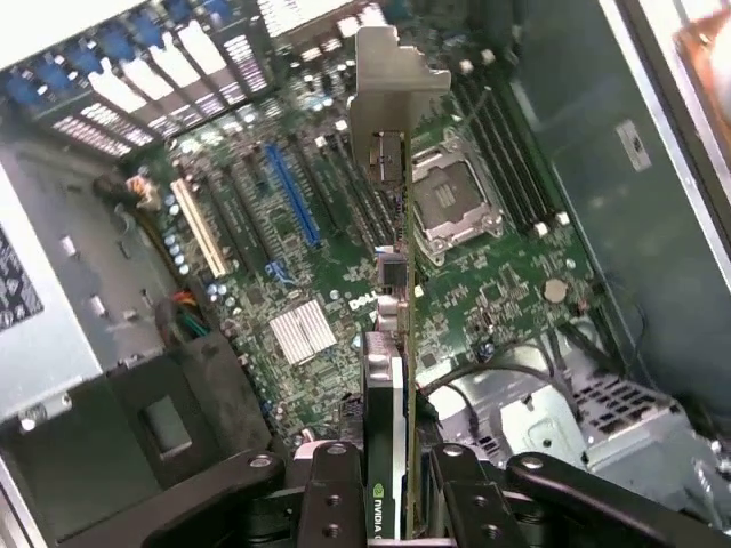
Question: Give me the depth of the motherboard at (503,285).
Answer: 38.6 centimeters.

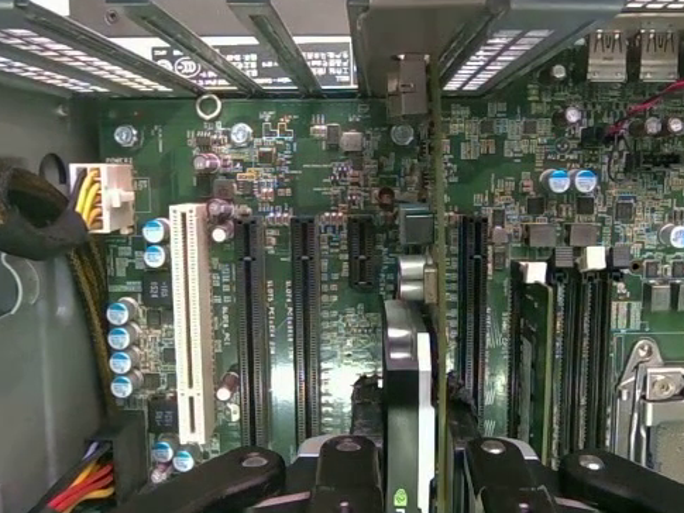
Question: Give me the depth of the point at (129,16).
Answer: 10.1 centimeters.

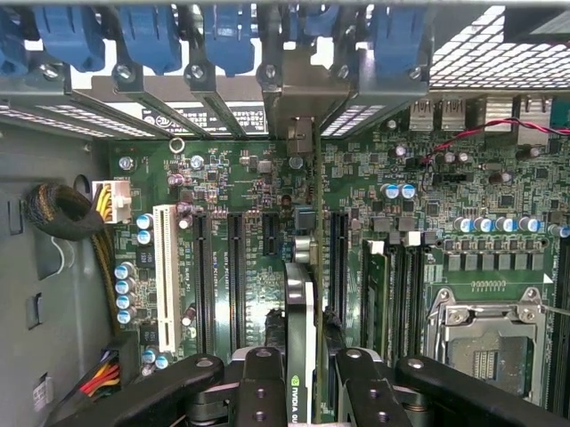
Question: Give me the depth of the gpu at (300,303).
Answer: 13.4 centimeters.

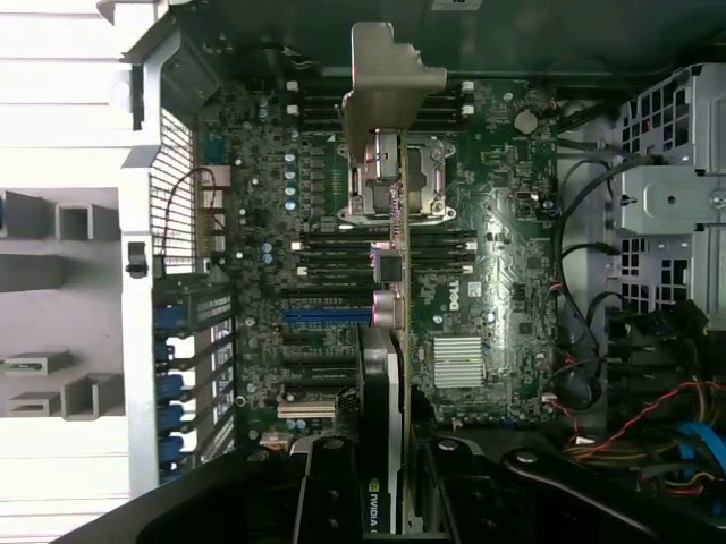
Question: Give me the depth of the green motherboard at (499,260).
Answer: 39.4 centimeters.

